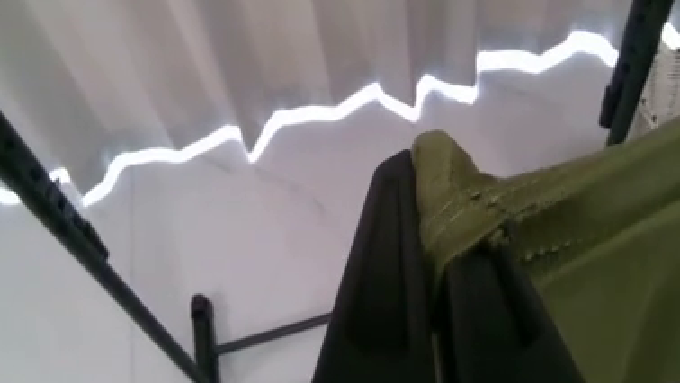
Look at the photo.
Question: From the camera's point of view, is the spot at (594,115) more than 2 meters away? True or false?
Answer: False.

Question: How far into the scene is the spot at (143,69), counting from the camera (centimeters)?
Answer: Depth: 135.2 centimeters.

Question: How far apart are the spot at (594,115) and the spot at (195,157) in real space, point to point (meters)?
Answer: 1.012 meters or so.

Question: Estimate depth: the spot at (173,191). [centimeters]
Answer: About 144.9 centimeters from the camera.

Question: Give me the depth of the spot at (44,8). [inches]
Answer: The depth is 47.8 inches.

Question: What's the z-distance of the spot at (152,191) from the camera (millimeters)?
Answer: Looks like 1458 millimeters.

